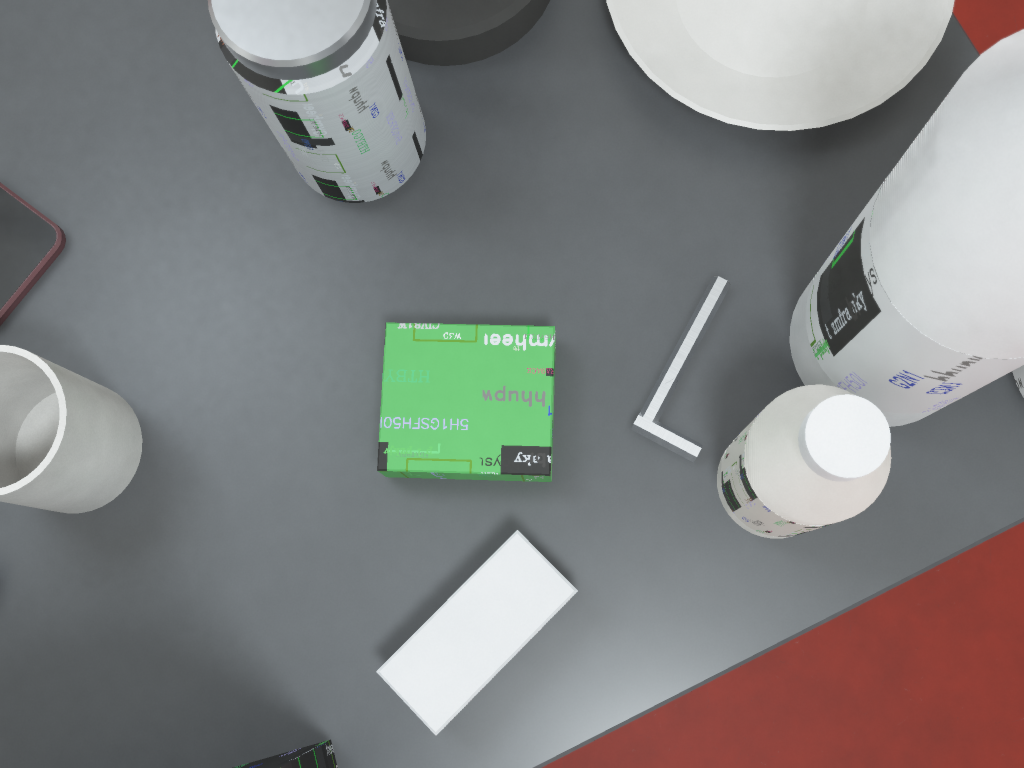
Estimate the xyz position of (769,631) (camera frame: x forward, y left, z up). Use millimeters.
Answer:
(533, -123, -118)

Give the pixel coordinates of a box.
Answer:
(467, 402)

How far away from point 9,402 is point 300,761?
23.0 cm

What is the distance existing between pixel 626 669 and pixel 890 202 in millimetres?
260

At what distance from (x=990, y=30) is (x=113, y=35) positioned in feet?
4.313

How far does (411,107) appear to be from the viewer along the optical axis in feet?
1.759

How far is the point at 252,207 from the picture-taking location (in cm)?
58.9

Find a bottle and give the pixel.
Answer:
(805, 462)

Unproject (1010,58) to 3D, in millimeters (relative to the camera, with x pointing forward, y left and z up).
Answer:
(321, -143, 93)

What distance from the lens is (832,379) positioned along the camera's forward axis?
512 millimetres

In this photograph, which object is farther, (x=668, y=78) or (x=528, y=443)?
(x=668, y=78)

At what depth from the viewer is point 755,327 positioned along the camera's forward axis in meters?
0.562

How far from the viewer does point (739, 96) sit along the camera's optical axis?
57.3cm

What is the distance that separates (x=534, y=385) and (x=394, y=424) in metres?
0.069

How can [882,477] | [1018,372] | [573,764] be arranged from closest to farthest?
1. [882,477]
2. [1018,372]
3. [573,764]

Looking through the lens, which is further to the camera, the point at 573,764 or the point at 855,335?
the point at 573,764

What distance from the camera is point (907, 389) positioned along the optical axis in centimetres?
46.4

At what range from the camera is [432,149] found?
59.0cm

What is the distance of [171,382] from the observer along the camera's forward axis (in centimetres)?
57.3
